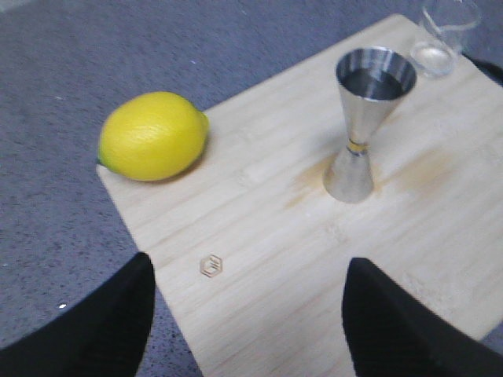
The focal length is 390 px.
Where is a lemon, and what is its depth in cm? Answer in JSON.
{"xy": [152, 137], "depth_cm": 28.8}
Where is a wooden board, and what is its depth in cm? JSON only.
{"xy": [254, 208], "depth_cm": 31.4}
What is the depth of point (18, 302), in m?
0.30
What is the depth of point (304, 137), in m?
0.36
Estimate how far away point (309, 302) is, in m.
0.27
